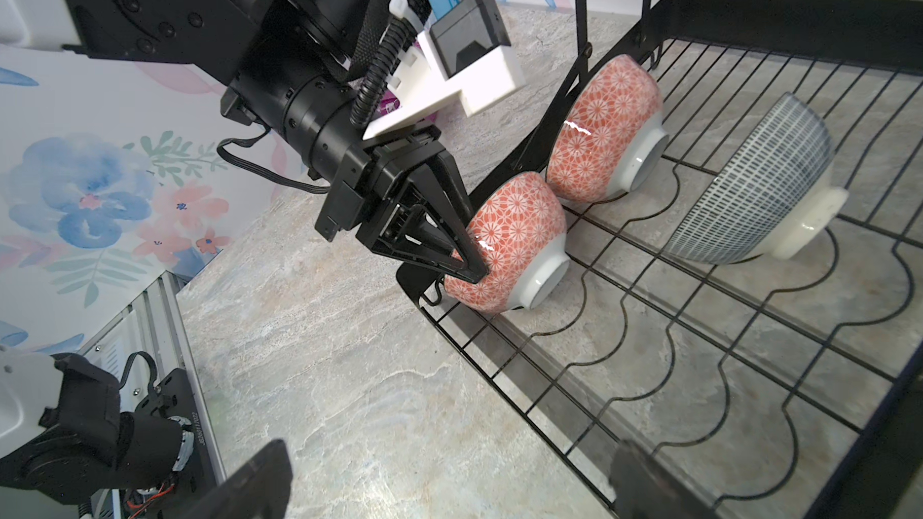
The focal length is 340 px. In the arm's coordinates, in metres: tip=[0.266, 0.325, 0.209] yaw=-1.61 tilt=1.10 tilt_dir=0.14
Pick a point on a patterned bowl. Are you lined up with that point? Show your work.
Patterned bowl: at (768, 205)
Where the gripper would land, going straight down: (544, 495)
Gap right in the image ≈ 0.160 m
Gap up in the image ≈ 0.132 m
Image right, in the arm's axes = (cos(yaw), sin(yaw)) = (cos(-1.61), sin(-1.61)) = (-0.039, -0.999)
Image up, in the arm's axes = (-sin(yaw), cos(yaw)) = (0.999, -0.039)
Move = gap right · image right + gap up · image up = 0.160 · (-0.039, -0.999) + 0.132 · (0.999, -0.039) = (0.126, -0.165) m
New position = tip + move = (0.266, 0.325) + (0.126, -0.165) = (0.392, 0.160) m
Distance to move = √(0.126² + (-0.165)²) = 0.208 m
Lined up (within 0.02 m)? 0.208 ≥ 0.02, so no
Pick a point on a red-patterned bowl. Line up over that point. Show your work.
Red-patterned bowl: at (518, 228)
Where the gripper would land, going straight down: (544, 495)
Gap right in the image ≈ 0.014 m (as if seen from straight overhead; perspective puts the point's pixel left of the landing spot)
Gap up in the image ≈ 0.141 m
Image right, in the arm's axes = (cos(yaw), sin(yaw)) = (cos(-1.61), sin(-1.61)) = (-0.039, -0.999)
Image up, in the arm's axes = (-sin(yaw), cos(yaw)) = (0.999, -0.039)
Move = gap right · image right + gap up · image up = 0.014 · (-0.039, -0.999) + 0.141 · (0.999, -0.039) = (0.140, -0.019) m
New position = tip + move = (0.266, 0.325) + (0.140, -0.019) = (0.406, 0.306) m
Distance to move = √(0.140² + (-0.019)²) = 0.141 m
Lined up before moving (within 0.02 m)? 0.141 ≥ 0.02, so no
